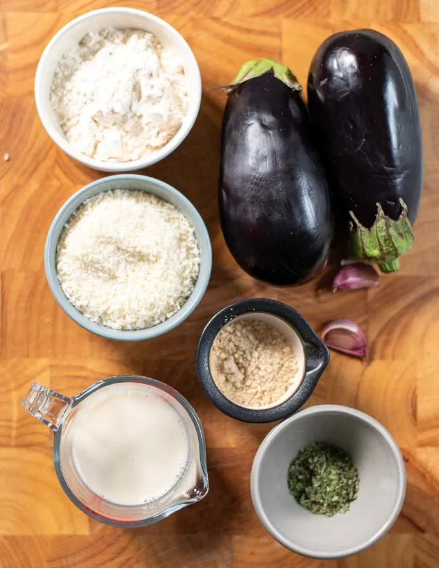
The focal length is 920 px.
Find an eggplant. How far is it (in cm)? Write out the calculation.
Location: (368, 140)
Endpoints: (350, 31), (389, 270)
Size in pixels = √((389 − 350)² + (270 − 31)²) = 242 px
Real size ≈ 16.7 cm
Depth = focal length × real size ÷ size in pixels = 920 × 16.7 ÷ 242 = 63.5 cm
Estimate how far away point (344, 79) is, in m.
0.626
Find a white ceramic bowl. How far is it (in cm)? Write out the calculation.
Location: (98, 24)
Endpoints: (35, 85), (199, 70)
Size in pixels = √((199 − 35)² + (85 − 70)²) = 165 px
Real size ≈ 11.6 cm
Depth = focal length × real size ÷ size in pixels = 920 × 11.6 ÷ 165 = 64.7 cm
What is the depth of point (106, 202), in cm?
64.0
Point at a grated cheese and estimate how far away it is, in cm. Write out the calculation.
Location: (128, 259)
Endpoints: (58, 244), (197, 273)
Size in pixels = √((197 − 58)² + (273 − 244)²) = 142 px
Real size ≈ 9.8 cm
Depth = focal length × real size ÷ size in pixels = 920 × 9.8 ÷ 142 = 63.5 cm
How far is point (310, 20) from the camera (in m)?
0.692
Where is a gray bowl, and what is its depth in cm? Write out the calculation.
Location: (164, 195)
Endpoints: (128, 340), (130, 173)
Size in pixels = √((130 − 128)² + (340 − 173)²) = 167 px
Real size ≈ 11.6 cm
Depth = focal length × real size ÷ size in pixels = 920 × 11.6 ÷ 167 = 63.9 cm
